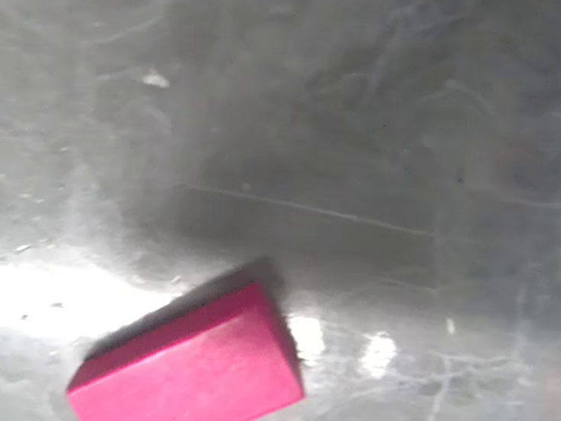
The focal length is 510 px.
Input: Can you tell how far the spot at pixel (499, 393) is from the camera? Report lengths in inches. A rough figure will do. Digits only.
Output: 6
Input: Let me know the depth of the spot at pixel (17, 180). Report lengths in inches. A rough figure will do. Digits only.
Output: 5
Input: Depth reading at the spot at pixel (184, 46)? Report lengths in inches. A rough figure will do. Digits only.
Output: 5
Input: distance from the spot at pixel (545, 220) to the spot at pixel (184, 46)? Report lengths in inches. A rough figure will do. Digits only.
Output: 4
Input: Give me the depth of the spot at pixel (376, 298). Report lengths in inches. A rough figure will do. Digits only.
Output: 6
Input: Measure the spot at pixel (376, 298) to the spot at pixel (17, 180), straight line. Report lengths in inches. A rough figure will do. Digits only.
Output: 4
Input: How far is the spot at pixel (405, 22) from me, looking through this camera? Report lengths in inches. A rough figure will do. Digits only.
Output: 5
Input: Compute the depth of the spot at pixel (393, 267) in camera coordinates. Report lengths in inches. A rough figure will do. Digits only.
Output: 6
